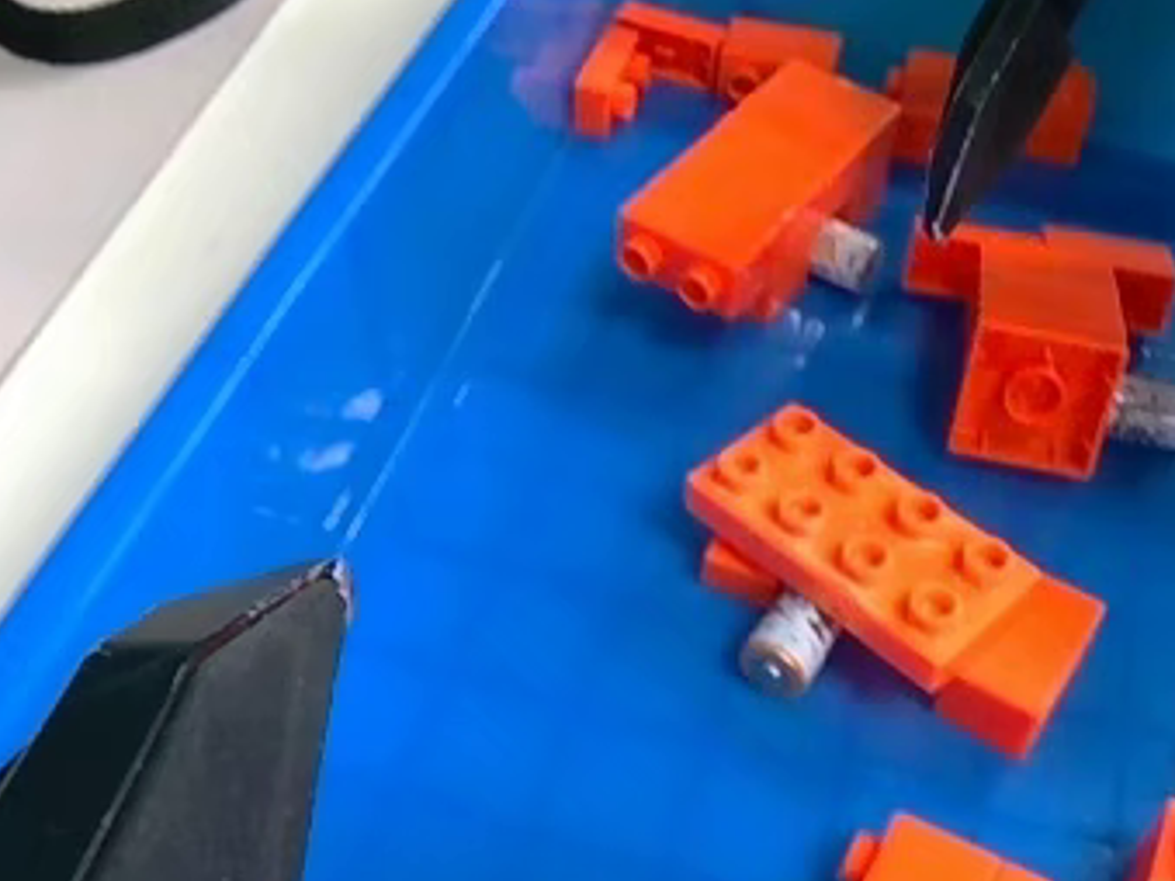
Sliding a ruler held flat across the picture from its bottom edge upward, which of the orange block at 1041,369 or the long block at 899,563 does the ruler reach first?
The long block.
If the image were rotated 180 degrees, which side would the orange block at 1041,369 be on, right or left?
Left.
If the gripper were directly over the long block at 899,563 but should be over the battery at 1162,411, which way should it shift to correct the error, right or left?
Right.
If pixel rows were numbered from the bottom of the photo upward, which of the battery at 1162,411 or the long block at 899,563 would sit on a lower-numbered row?
The long block.
Using pixel coordinates with the origin at the top-left corner, does the battery at 1162,411 have a larger x value than the long block at 899,563?
Yes.
